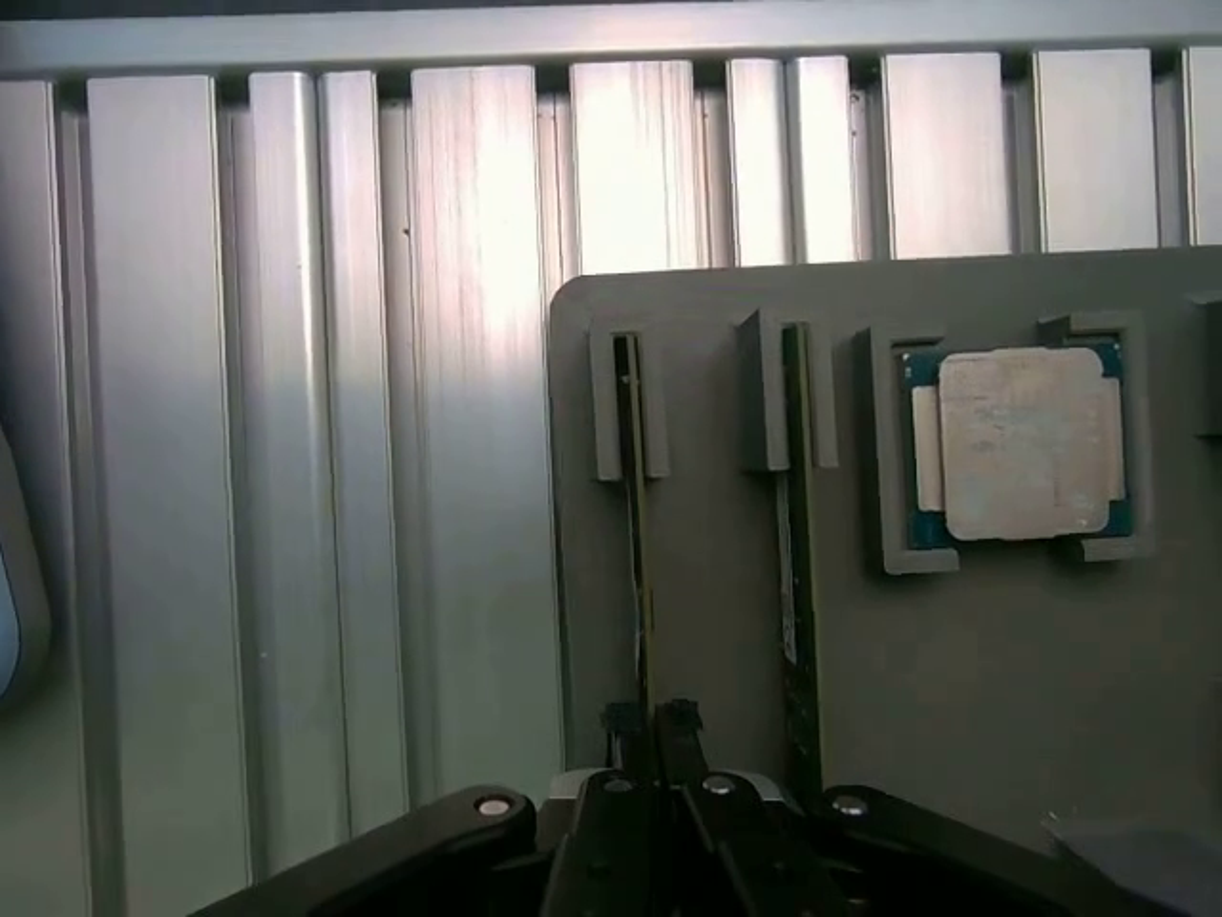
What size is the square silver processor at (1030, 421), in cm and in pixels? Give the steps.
True span ≈ 4.3 cm
Endpoints: (1029, 348), (1033, 537)
Apparent span = √((1033 - 1029)² + (537 - 348)²) = 189 px
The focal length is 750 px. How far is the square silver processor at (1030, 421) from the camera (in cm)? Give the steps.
Depth = focal length × true span / apparent span = 750 × 4.3 / 189 = 17.1 cm
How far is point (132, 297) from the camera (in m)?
0.187
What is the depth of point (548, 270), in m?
0.191
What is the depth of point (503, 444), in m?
0.188
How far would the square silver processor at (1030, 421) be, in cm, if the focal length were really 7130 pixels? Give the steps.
Depth = focal length × true span / apparent span = 7130 × 4.3 / 189 = 162.2 cm
